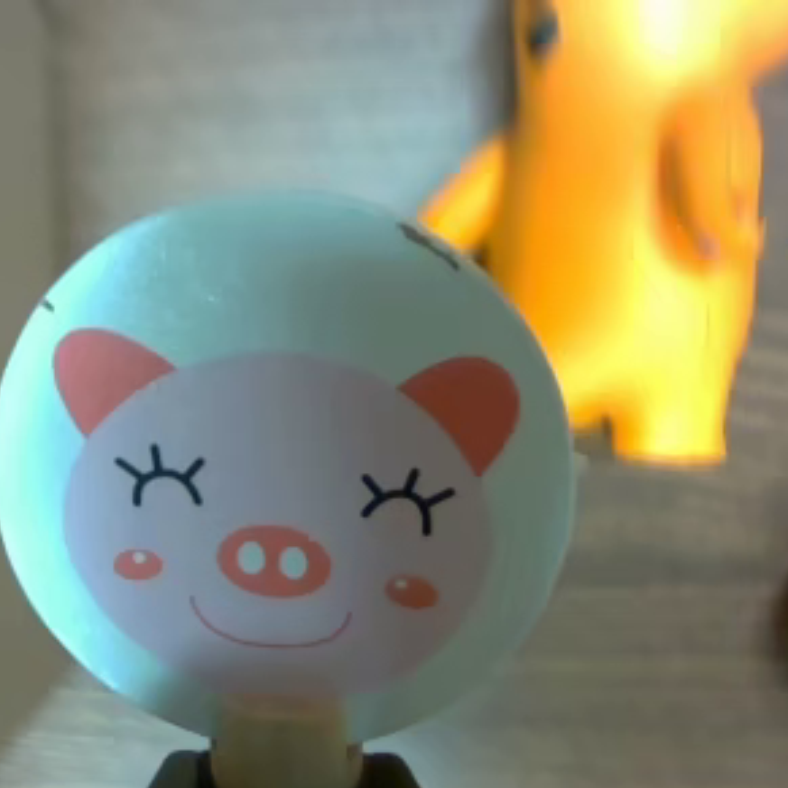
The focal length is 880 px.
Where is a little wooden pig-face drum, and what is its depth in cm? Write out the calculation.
Location: (282, 458)
Opposite edges: (274, 697), (292, 193)
Apparent size = sqrt((292 - 274)**2 + (697 - 193)**2) = 504 px
Actual size ~ 4.8 cm
Depth = focal length * actual size / apparent size = 880 * 4.8 / 504 = 8.4 cm
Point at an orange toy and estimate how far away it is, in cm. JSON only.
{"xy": [597, 204], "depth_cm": 18.2}
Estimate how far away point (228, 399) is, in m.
0.08
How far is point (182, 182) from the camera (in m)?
0.24
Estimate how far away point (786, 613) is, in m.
0.25
